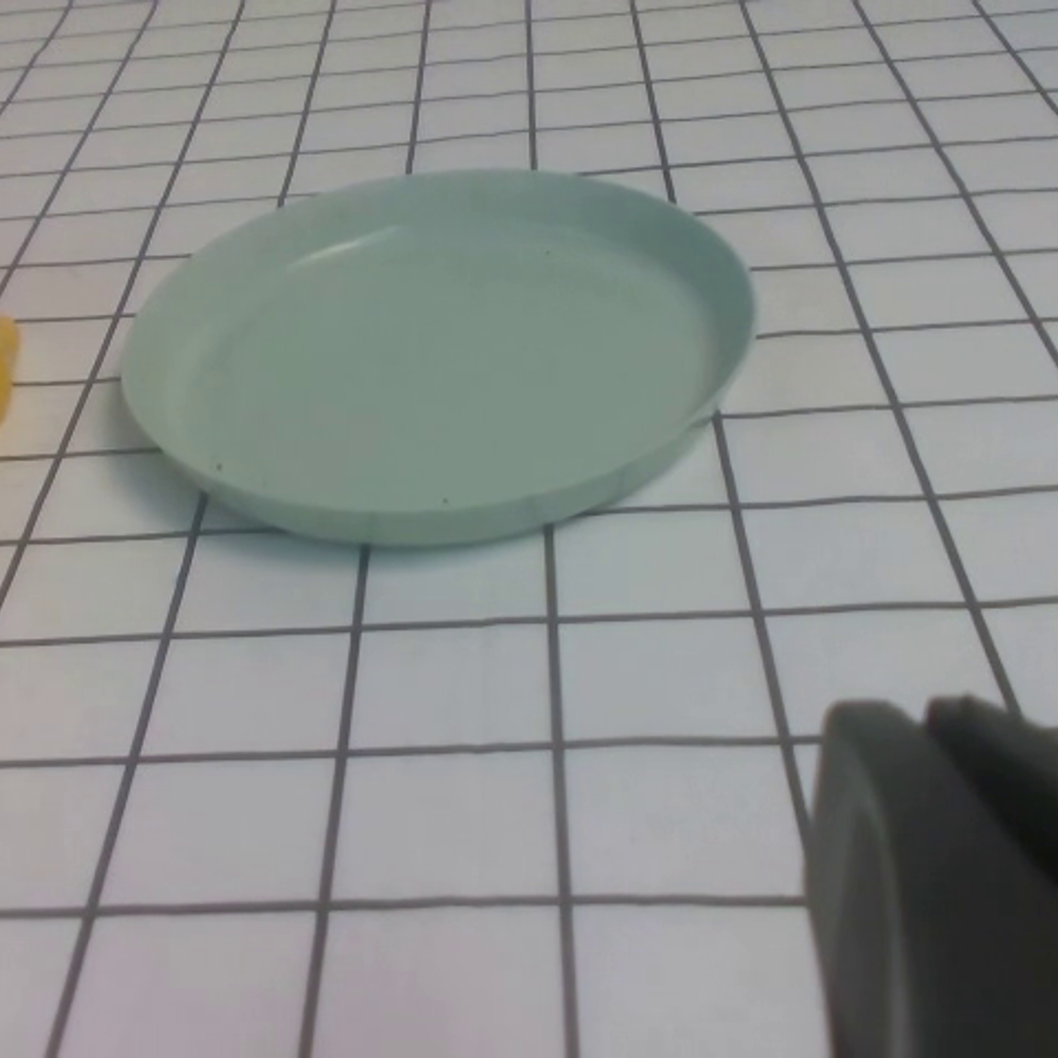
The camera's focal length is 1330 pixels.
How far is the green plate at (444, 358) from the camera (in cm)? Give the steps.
Real size: about 18.7 cm
Opposite edges: (126, 358), (743, 358)
Size in the image = 743 - 126 = 617 px
Depth = focal length * real size / size in the image = 1330 * 18.7 / 617 = 40.3 cm
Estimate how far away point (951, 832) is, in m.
0.096
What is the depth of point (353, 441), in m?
0.394
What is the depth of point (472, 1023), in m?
0.251
